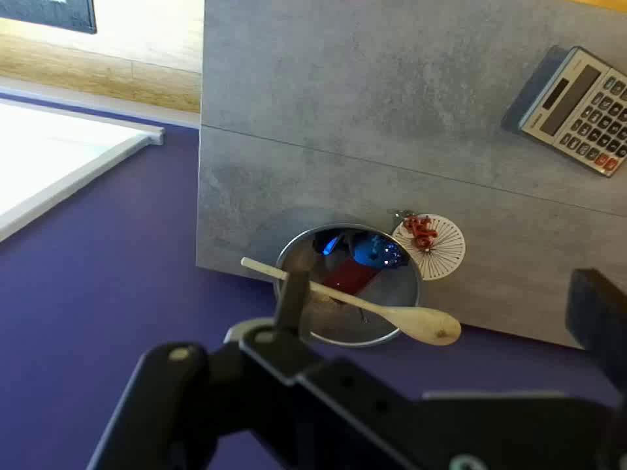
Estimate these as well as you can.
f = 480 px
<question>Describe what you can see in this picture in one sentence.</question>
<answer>Above a grey tiled surface and a purple area, dark gripper parts are near a metal bowl with a wooden spoon across it and shiny blue and red items inside, with a round white patterned disc holding something red beside it and a calculator at the upper right.</answer>
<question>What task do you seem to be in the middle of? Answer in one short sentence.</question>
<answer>I seem to be picking up or placing a wooden spoon at a metal bowl, though a single photo can't confirm which.</answer>
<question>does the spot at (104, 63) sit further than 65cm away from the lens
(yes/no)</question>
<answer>Yes.</answer>
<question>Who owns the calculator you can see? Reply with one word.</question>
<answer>Unknown</answer>
